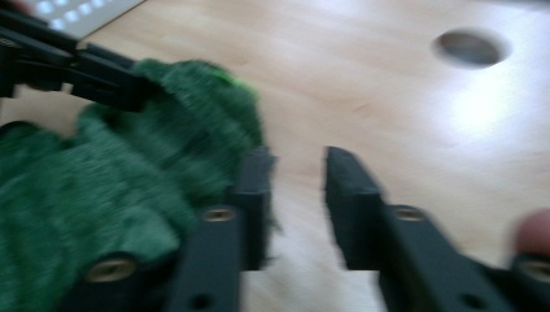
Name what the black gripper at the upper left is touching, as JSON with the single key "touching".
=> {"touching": "green cloth"}
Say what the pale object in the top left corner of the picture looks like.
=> It looks like part of a white keyboard.
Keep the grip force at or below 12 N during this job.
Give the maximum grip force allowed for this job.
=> 12 N
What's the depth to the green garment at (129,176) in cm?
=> 15.3
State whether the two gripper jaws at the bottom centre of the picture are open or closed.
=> Open, with a gap between them
